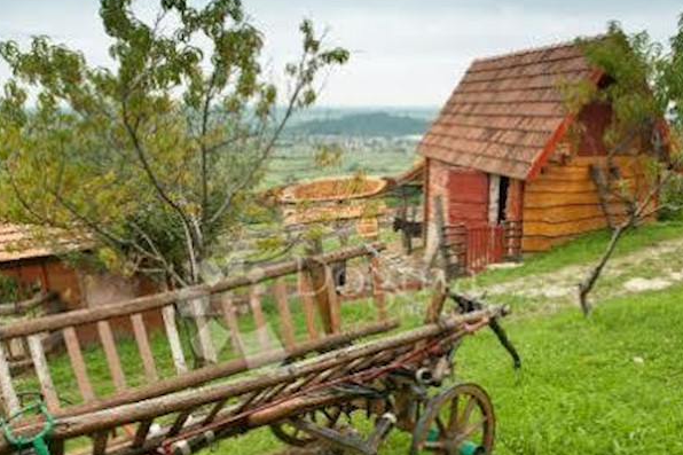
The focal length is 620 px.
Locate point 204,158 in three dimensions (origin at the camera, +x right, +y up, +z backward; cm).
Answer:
(-163, 78, -766)

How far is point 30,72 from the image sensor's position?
7.10 meters

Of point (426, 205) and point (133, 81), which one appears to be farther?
point (426, 205)

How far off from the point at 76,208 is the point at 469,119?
571 inches

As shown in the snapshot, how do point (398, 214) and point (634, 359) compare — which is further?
point (398, 214)

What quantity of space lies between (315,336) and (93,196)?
453 cm

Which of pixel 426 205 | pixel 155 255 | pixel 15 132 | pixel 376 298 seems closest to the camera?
pixel 376 298

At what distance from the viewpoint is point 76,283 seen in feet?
49.1

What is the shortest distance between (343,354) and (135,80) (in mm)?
4477

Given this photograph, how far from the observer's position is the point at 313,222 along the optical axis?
32.5ft

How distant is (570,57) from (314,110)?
36.3 feet

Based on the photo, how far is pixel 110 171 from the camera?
894 centimetres

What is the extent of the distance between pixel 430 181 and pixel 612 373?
15102mm

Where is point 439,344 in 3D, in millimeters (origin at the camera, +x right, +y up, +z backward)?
(755, -909, -4707)

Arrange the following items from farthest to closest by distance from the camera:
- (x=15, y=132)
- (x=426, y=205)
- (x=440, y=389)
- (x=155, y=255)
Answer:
(x=426, y=205) > (x=155, y=255) > (x=15, y=132) > (x=440, y=389)

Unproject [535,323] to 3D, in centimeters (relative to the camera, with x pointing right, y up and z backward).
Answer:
(321, -161, -1012)

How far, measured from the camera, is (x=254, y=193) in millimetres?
10675

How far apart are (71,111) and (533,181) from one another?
12.1m

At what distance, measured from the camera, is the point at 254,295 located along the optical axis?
559 cm

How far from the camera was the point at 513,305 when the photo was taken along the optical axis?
40.3ft

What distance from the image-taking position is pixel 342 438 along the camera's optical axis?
177 inches

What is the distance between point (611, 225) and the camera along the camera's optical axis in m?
15.7

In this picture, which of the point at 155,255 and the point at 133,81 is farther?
the point at 155,255
